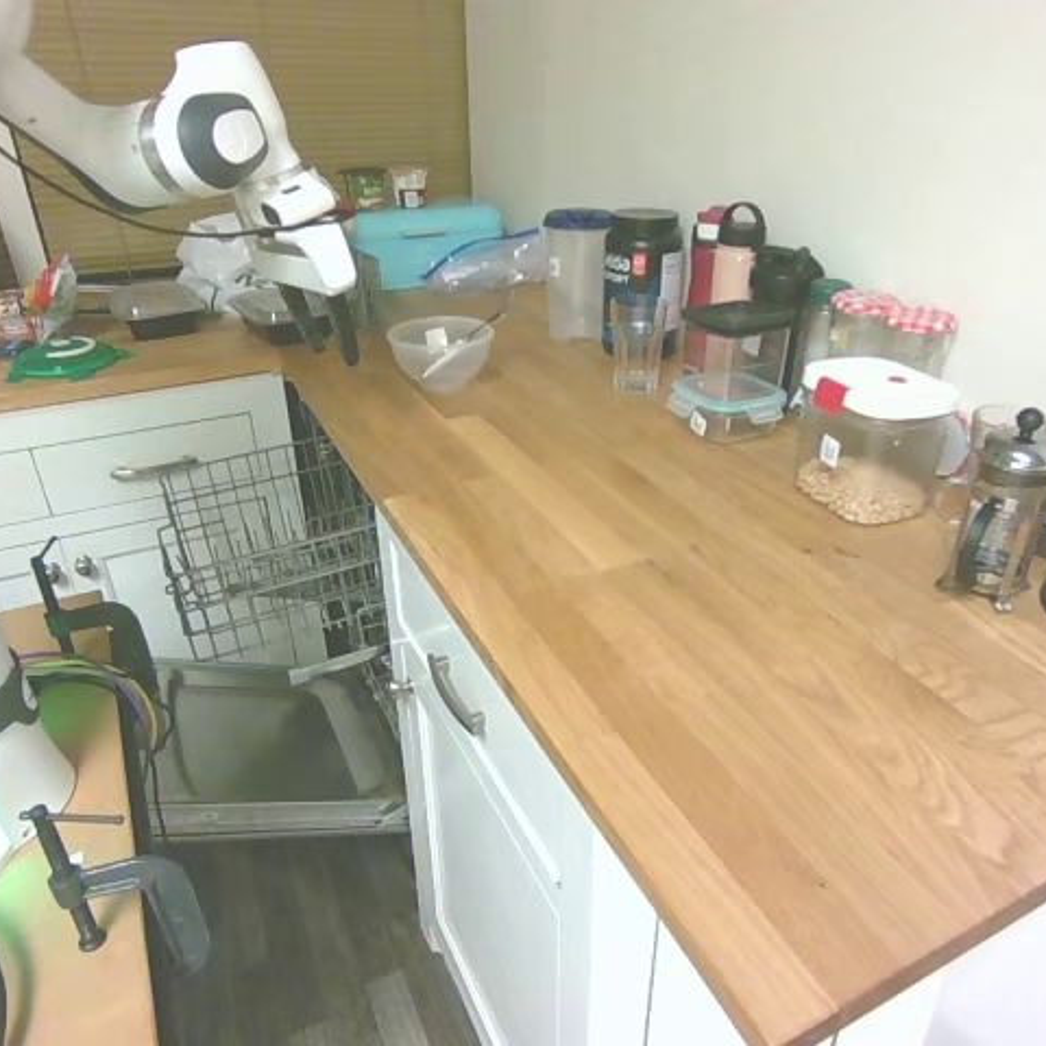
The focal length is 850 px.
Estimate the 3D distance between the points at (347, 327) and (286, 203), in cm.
15.4
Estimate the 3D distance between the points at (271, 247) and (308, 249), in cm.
12.0
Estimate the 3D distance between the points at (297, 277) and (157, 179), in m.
0.180
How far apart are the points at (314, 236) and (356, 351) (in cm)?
15.4
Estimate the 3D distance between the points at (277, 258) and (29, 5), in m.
0.361
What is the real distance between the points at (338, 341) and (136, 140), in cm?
28.0
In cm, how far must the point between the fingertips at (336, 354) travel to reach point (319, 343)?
4.0
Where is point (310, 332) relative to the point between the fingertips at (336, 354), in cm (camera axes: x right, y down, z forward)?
-3.5, -2.9, 1.1
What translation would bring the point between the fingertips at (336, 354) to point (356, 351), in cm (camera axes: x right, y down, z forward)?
3.3, 0.5, -3.9
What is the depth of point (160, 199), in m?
0.841
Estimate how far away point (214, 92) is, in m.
0.799
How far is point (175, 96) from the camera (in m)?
0.783
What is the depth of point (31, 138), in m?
0.772
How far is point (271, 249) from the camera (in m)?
0.979
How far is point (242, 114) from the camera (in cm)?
81.7
